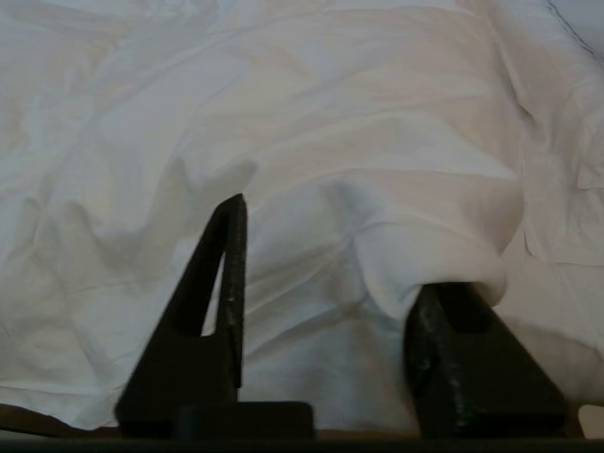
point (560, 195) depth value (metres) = 0.514
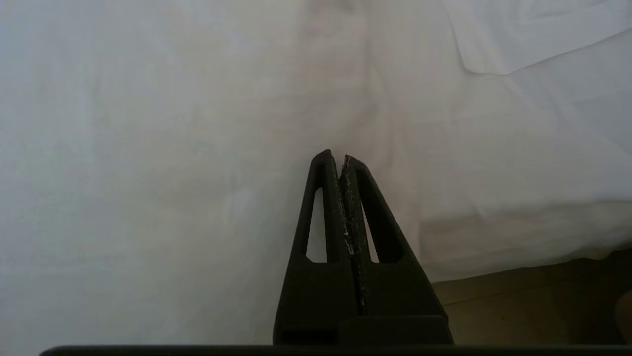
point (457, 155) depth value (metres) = 0.196
